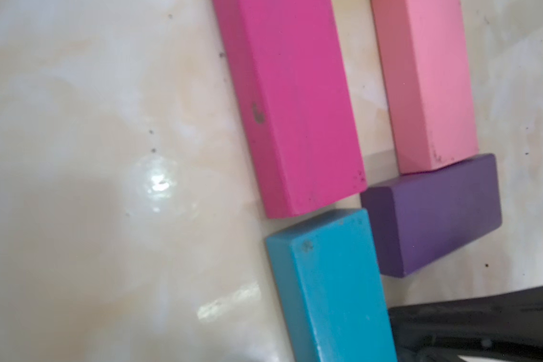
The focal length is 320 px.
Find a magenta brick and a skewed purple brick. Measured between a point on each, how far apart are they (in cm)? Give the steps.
Magenta brick: at (290, 87), depth ≈ 8.1 cm
Skewed purple brick: at (434, 215), depth ≈ 10.8 cm
Difference in the image plane ≈ 5.7 cm
Depth difference = 10.8 - 8.1 = 2.7 cm
Straight-line distance = sqrt(difference in the image plane^2 + depth difference^2) = sqrt(5.7^2 + 2.7^2) = 6.3 cm
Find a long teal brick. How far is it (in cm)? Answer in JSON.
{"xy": [340, 354], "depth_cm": 8.8}
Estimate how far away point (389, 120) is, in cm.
11.8
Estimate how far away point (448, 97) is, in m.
0.111
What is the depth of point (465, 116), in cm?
11.5
